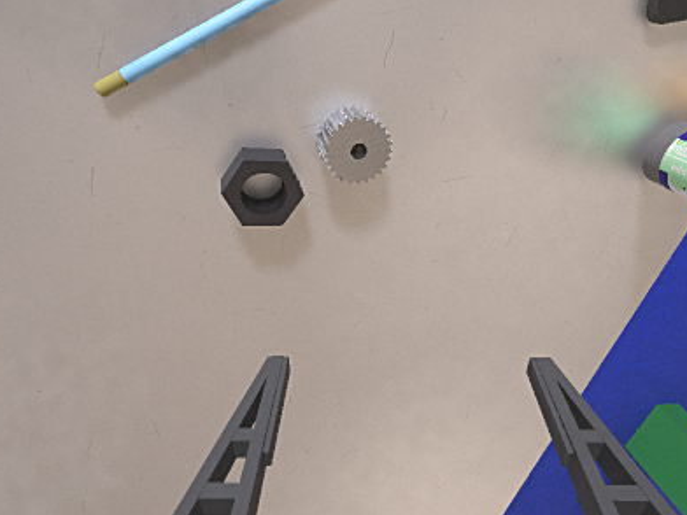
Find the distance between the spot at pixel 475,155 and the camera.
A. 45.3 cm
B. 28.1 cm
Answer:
B
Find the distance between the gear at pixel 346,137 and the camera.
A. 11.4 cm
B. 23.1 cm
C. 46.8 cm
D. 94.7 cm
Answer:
B
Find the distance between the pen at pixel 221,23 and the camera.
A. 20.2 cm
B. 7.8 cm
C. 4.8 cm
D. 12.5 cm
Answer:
A
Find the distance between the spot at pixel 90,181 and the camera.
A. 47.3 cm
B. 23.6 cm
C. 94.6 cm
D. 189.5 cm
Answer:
B
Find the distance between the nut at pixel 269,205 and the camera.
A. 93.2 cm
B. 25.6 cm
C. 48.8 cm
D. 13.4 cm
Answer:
B
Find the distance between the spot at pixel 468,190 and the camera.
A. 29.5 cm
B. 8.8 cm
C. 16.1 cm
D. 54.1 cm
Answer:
A
